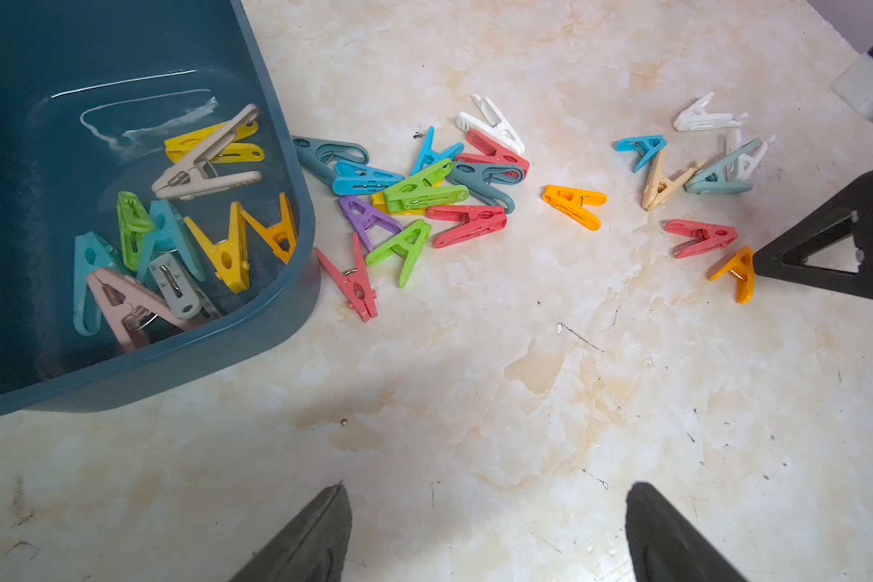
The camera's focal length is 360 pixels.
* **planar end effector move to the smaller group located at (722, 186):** right 20.4 cm / up 3.8 cm
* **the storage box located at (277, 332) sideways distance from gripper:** left 10.6 cm
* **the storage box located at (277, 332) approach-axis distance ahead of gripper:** 9.9 cm
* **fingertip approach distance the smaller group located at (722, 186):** 24.9 cm
